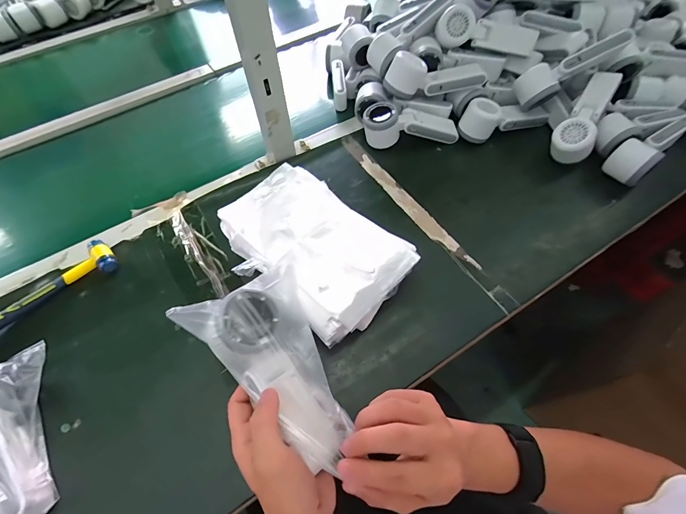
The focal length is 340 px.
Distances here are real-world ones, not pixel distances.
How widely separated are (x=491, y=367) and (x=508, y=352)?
0.072m

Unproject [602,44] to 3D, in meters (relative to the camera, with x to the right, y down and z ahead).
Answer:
(0.379, -0.311, 0.519)

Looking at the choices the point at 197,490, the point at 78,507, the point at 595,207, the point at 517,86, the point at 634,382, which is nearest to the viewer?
the point at 78,507

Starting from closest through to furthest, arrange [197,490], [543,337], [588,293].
[197,490]
[543,337]
[588,293]

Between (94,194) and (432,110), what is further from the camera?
(94,194)

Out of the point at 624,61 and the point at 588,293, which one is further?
the point at 588,293

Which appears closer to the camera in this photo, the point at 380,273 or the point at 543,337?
the point at 380,273

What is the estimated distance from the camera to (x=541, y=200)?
1.790 ft

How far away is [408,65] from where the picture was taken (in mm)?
563

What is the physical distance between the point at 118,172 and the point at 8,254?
0.676 metres

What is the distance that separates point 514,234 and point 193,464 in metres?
0.545

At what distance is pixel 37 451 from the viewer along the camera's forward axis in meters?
0.363

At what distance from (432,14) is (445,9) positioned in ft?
0.069

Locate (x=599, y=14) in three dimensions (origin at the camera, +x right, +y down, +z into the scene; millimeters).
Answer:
(447, -424, 621)

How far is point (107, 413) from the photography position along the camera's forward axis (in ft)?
1.352

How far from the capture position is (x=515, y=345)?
107.8 centimetres

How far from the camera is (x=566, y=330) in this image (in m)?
1.001

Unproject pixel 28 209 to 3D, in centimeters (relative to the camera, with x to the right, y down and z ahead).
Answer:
(-131.9, -20.0, 140.4)

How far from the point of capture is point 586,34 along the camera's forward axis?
0.585m

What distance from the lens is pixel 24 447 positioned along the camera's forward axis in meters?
0.352

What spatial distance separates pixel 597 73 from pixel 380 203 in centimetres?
41.6

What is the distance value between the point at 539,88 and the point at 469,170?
17.2cm

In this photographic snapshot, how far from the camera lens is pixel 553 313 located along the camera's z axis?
1019mm
